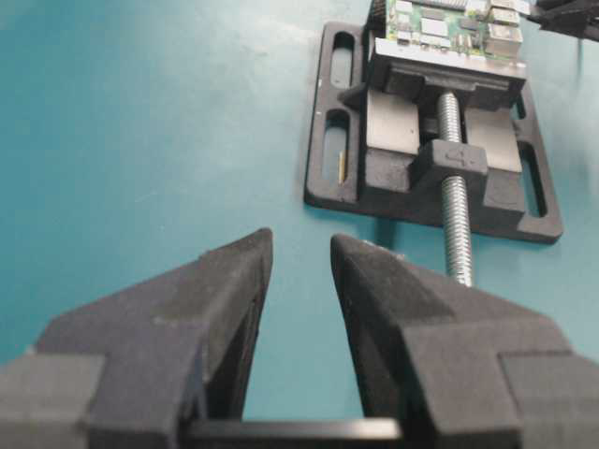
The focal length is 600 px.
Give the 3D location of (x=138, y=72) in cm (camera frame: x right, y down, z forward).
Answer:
(-10.8, -10.6, 42.4)

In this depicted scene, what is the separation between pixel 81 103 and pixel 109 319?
1.133ft

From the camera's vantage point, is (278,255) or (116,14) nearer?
(278,255)

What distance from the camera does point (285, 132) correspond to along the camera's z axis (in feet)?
1.34

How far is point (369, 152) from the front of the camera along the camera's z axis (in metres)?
0.37

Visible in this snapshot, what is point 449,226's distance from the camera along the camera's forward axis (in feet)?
1.05

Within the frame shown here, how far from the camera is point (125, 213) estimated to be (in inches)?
13.60

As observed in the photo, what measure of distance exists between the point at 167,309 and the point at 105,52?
15.31 inches

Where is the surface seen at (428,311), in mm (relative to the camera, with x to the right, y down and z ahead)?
(20, 13, 85)

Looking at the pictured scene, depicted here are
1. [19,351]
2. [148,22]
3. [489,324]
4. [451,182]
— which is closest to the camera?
[489,324]

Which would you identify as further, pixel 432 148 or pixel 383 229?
pixel 383 229

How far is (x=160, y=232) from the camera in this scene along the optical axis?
13.41 inches

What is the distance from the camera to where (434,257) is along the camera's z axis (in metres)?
0.36

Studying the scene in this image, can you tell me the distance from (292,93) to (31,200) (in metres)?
0.20

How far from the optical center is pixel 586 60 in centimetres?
51.9

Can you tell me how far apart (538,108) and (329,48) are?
17.1 cm

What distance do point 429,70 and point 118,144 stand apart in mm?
206

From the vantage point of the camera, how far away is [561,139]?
446mm

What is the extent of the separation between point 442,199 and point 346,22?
0.726 feet

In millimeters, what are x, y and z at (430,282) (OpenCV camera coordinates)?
(23, 10, 99)

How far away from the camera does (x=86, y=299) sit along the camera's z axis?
0.31 metres

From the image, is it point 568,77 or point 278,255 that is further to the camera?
point 568,77

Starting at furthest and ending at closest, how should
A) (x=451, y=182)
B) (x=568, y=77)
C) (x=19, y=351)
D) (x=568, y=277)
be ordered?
1. (x=568, y=77)
2. (x=568, y=277)
3. (x=451, y=182)
4. (x=19, y=351)
